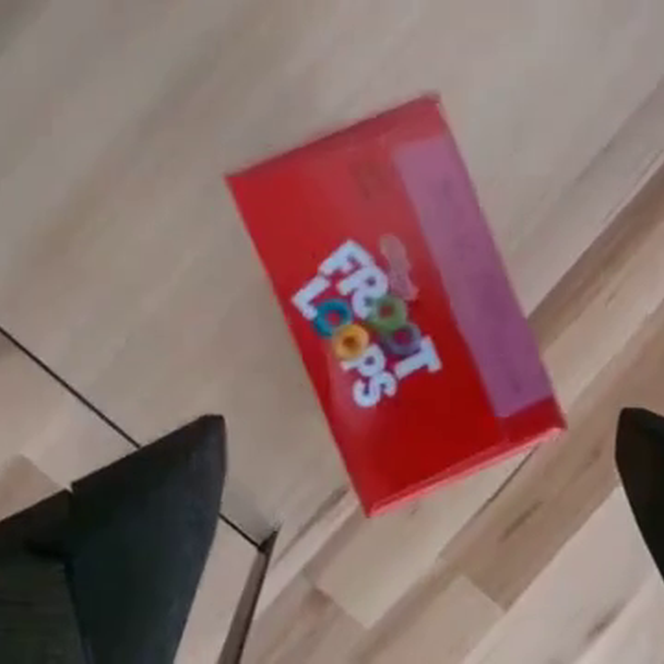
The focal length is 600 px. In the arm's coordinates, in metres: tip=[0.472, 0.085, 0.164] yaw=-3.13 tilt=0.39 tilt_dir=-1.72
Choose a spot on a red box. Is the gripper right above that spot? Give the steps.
Red box: pixel (358, 209)
Spot straight below the gripper: (428, 432)
Error right in the image ≈ -0.014 m
Error up in the image ≈ 0.041 m
Image right, in the arm's axes = (cos(yaw), sin(yaw)) = (cos(-3.13), sin(-3.13)) = (-1.000, -0.012)
Image up, in the arm's axes = (-sin(yaw), cos(yaw)) = (0.012, -1.000)
Move = error right × image right + error up × image up = -0.014 × (-1.000, -0.012) + 0.041 × (0.012, -1.000) = (0.014, -0.041) m
Target = tip + move = (0.472, 0.085) + (0.014, -0.041) = (0.486, 0.044) m
Distance to move = √(0.014² + (-0.041)²) = 0.043 m
Lined up (within 0.02 m)? 0.043 ≥ 0.02, so no
